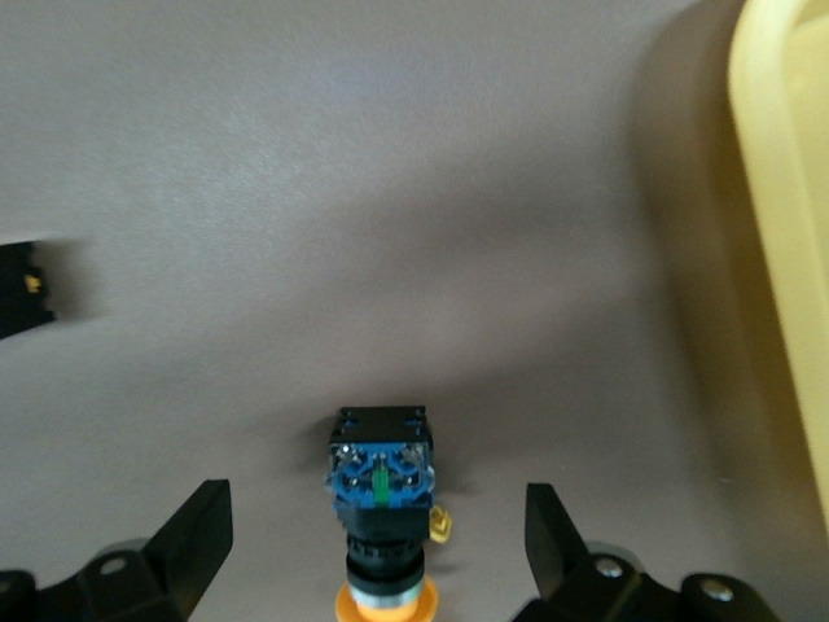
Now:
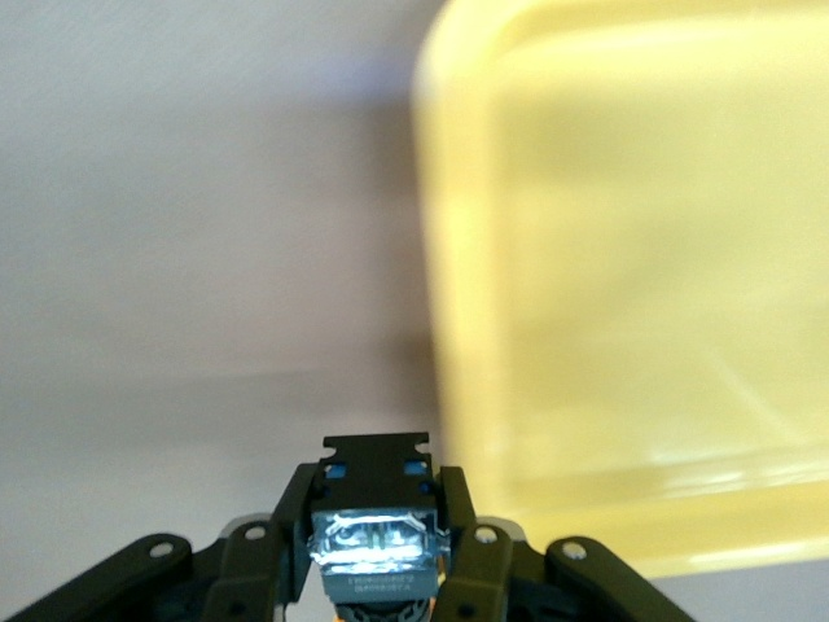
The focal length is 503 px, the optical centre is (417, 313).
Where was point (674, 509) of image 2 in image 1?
out of view
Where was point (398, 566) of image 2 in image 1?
moved
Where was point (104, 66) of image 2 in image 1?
[370, 177]
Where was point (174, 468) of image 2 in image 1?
[463, 591]
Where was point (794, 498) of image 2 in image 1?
out of view
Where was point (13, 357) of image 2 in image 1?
[296, 494]
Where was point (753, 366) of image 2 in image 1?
out of view
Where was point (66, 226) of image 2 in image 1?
[342, 342]
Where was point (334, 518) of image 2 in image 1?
moved
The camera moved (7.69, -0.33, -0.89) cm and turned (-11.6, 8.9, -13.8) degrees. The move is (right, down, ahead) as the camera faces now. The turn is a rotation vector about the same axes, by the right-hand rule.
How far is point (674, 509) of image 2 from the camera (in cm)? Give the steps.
Same point in image 1: out of view, so can't triangulate
Estimated depth ≈ 25.4 cm
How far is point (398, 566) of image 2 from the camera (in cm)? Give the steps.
Same point in image 1: it moved, so can't triangulate
Estimated depth ≈ 12.6 cm
